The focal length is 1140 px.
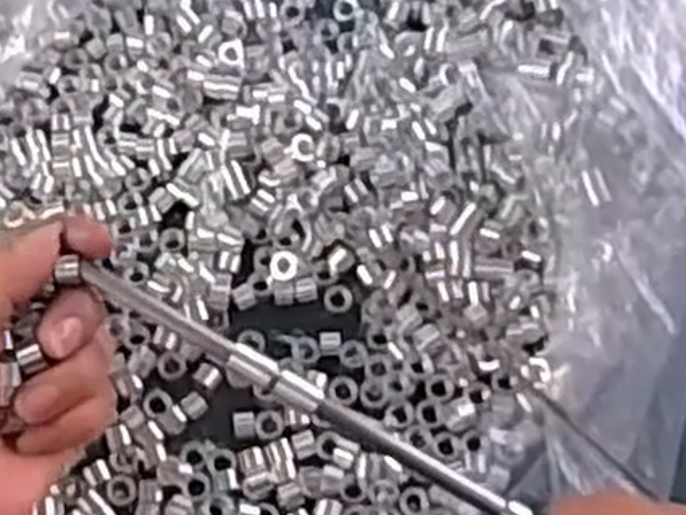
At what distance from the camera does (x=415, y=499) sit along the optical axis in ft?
1.53

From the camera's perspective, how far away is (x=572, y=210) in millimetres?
497

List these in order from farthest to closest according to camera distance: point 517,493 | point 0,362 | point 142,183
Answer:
point 142,183 → point 517,493 → point 0,362

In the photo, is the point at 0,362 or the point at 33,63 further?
the point at 33,63

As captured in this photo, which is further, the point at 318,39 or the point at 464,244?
the point at 318,39

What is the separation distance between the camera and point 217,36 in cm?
53.3

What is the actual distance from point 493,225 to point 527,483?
0.11 m

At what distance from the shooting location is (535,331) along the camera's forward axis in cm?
48.3

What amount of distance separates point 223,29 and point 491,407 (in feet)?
0.70

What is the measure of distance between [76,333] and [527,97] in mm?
231

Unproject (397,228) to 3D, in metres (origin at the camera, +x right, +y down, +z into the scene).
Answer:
(0.023, -0.013, 0.504)

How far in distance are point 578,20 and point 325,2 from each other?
0.397 ft

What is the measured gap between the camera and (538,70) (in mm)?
523

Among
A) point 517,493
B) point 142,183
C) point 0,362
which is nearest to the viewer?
point 0,362

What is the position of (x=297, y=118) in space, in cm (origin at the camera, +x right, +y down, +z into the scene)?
(-2.1, -6.3, 51.6)

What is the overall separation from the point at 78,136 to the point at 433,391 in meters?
0.20

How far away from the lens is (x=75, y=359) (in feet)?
1.30

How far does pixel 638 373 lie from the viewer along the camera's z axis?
470 millimetres

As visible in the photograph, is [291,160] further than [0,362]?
Yes

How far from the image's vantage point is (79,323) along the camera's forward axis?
15.62 inches

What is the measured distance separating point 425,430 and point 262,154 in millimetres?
142

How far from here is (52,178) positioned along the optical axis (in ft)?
1.67

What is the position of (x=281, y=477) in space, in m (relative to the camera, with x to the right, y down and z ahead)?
(-0.025, 0.089, 0.466)
